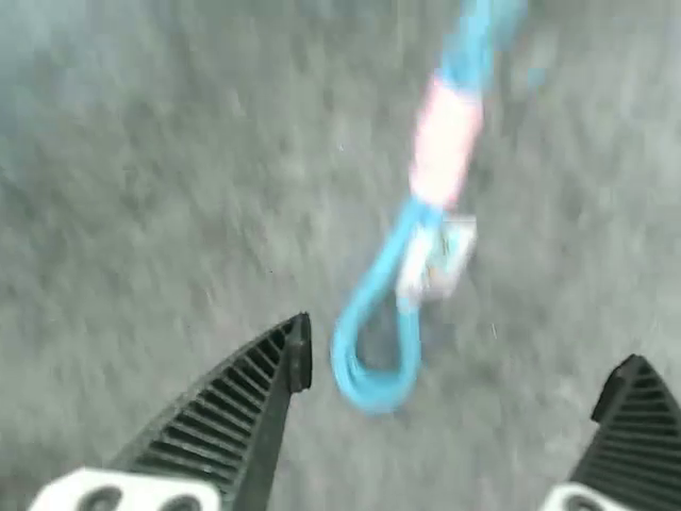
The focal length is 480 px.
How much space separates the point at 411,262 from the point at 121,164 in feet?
0.384

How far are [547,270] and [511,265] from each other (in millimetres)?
16

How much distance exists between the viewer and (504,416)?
212 mm

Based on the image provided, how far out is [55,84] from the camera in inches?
6.87

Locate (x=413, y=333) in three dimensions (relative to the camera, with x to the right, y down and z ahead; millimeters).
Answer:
(32, 35, 200)

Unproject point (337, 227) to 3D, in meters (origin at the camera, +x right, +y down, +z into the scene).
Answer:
(0.001, -0.009, 0.194)

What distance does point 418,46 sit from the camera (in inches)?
7.34

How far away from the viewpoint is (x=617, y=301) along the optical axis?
0.210 m

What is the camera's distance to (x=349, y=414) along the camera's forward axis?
205 mm

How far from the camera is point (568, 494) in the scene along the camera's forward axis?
75 millimetres

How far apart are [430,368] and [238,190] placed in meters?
0.109

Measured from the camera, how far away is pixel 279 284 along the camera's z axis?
19.5 centimetres

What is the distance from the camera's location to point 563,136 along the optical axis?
197 millimetres

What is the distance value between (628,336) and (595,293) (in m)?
0.026
